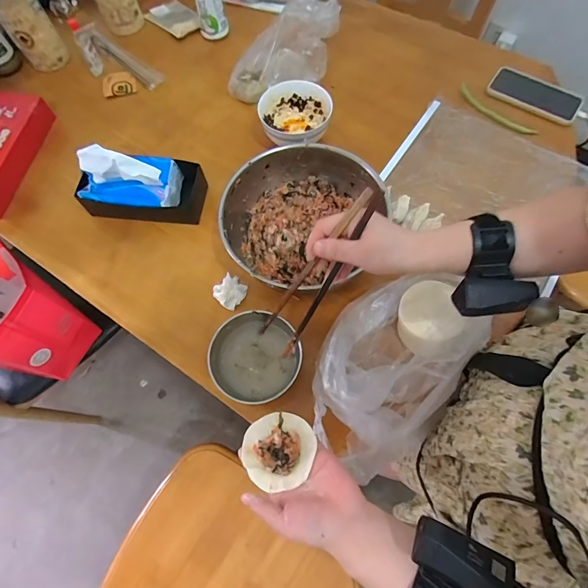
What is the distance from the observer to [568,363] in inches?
12.09

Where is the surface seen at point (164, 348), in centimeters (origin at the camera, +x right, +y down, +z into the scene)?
(-18.7, 7.9, 51.9)

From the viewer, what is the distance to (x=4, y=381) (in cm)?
84.5

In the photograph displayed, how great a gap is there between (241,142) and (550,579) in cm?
72.9

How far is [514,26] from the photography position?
1.379 metres

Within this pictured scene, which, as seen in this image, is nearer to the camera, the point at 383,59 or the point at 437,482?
the point at 437,482

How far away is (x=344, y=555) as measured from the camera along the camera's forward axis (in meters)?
0.305

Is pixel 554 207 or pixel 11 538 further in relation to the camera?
pixel 11 538

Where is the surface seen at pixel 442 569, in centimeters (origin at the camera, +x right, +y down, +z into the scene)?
(11.0, 20.4, 26.6)

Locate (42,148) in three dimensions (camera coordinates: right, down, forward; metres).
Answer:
(-0.470, -0.273, 0.673)

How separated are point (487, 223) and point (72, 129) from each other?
2.426 feet

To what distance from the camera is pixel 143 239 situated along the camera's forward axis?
59.3cm

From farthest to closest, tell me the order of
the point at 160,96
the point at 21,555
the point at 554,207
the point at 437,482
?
the point at 21,555, the point at 160,96, the point at 437,482, the point at 554,207

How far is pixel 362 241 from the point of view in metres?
0.347

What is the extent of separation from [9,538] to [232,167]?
132.8cm

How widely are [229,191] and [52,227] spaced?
32.7cm

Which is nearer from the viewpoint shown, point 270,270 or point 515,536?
point 515,536

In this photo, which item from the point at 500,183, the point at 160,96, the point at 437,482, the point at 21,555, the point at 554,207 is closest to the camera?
the point at 554,207

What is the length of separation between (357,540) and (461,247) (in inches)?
10.79

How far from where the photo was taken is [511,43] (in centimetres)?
144.9

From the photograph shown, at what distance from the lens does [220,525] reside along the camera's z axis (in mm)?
703

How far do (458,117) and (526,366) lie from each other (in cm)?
51.5

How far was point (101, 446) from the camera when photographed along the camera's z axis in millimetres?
1190
